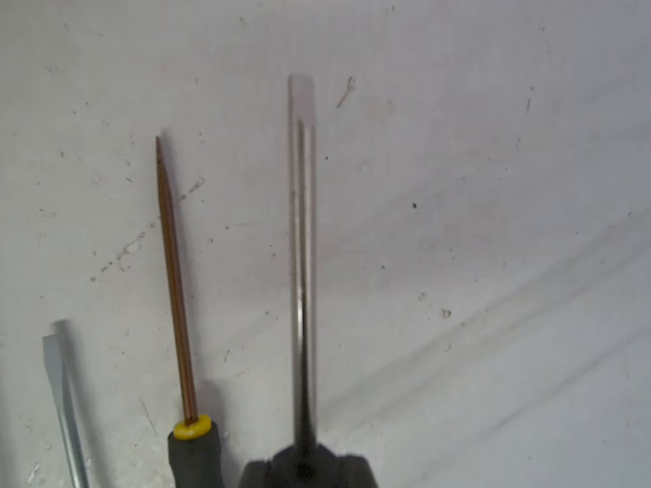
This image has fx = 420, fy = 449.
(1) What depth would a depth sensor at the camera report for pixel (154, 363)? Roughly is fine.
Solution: roughly 6 inches
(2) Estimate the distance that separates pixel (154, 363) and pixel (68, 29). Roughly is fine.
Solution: roughly 5 inches
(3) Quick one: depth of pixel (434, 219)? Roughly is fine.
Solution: roughly 7 inches
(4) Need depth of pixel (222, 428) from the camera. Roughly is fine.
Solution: roughly 6 inches
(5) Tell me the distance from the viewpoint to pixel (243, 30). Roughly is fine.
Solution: roughly 6 inches
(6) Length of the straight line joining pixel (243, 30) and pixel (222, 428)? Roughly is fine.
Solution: roughly 6 inches
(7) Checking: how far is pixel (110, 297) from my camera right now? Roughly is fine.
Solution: roughly 6 inches
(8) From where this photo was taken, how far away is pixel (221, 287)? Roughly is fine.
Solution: roughly 6 inches
